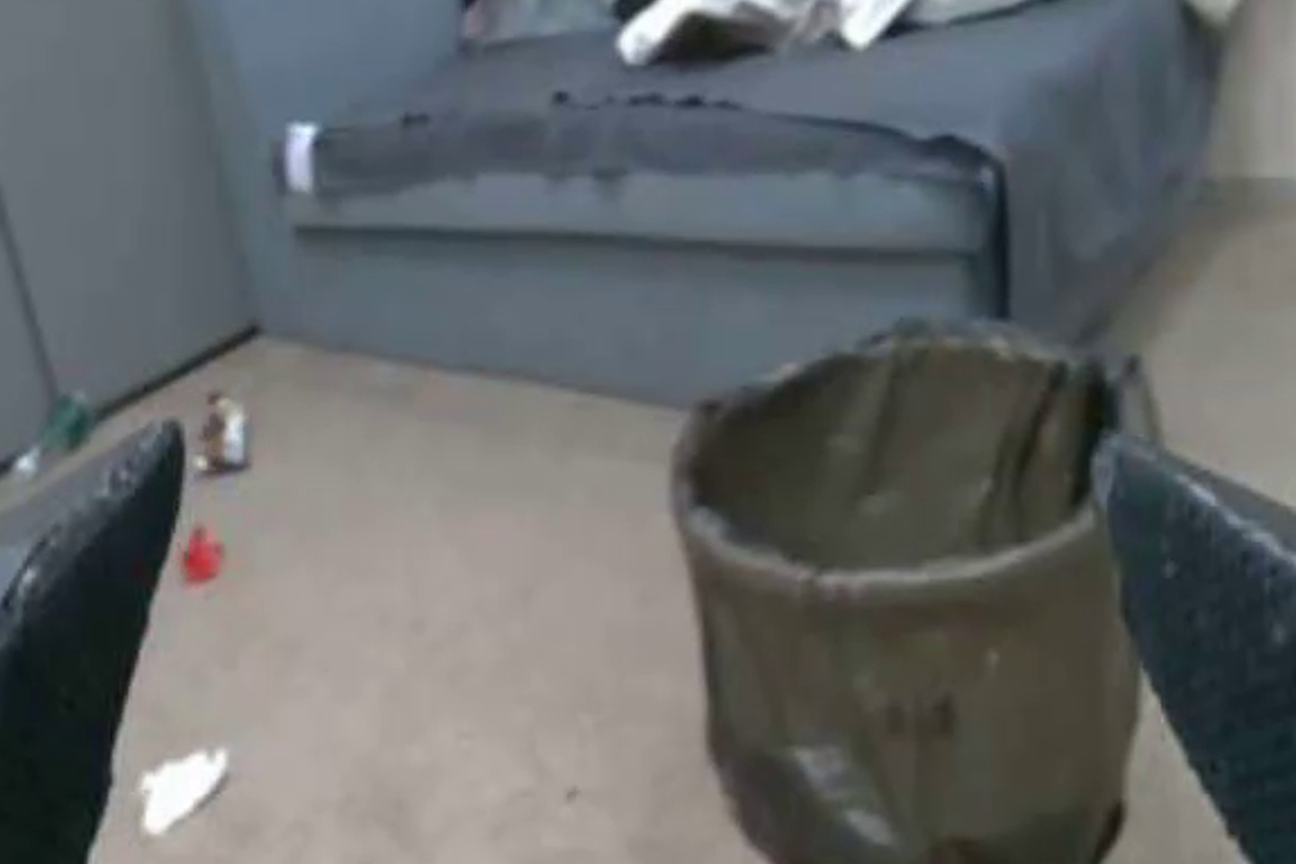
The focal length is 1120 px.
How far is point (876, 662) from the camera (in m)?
0.53
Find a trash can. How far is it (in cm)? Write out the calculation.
Location: (914, 646)
Opposite edges: (706, 690), (1136, 704)
Apparent span = √((1136 - 706)² + (704 - 690)²) = 430 px
True span ≈ 21.6 cm
Distance = focal length × true span / apparent span = 1120 × 21.6 / 430 = 56.3 cm
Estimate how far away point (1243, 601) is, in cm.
9.5
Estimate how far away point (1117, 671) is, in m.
0.55
